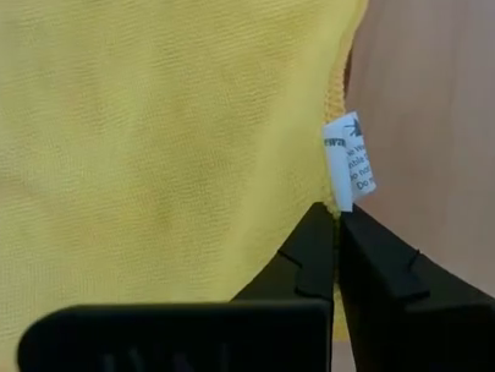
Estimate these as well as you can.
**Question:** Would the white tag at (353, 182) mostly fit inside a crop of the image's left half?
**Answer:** no

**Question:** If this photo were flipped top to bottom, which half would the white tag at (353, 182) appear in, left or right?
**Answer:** right

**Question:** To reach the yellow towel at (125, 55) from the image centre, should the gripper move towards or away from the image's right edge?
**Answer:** away from

